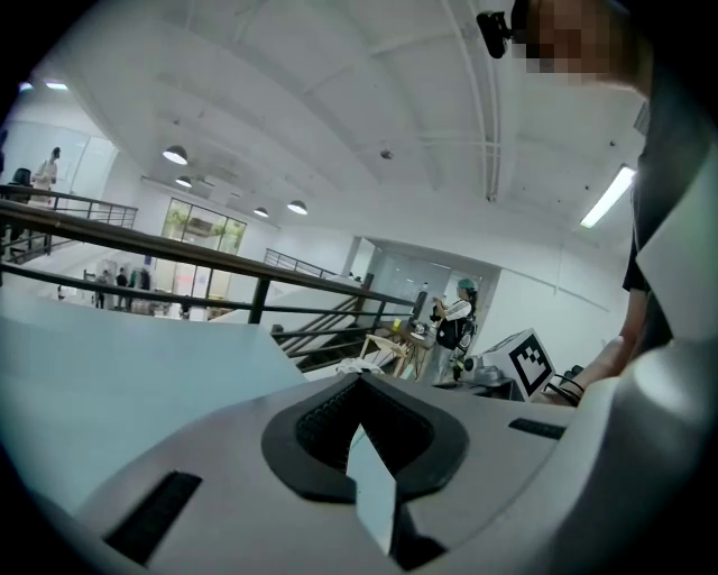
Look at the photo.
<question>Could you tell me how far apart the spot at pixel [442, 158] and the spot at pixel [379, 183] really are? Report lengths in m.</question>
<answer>around 1.9 meters</answer>
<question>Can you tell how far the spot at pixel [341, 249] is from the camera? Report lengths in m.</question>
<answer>around 4.8 meters</answer>
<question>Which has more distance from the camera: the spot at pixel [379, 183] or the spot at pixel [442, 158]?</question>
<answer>the spot at pixel [379, 183]</answer>
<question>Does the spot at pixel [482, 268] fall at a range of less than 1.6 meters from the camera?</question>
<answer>no</answer>
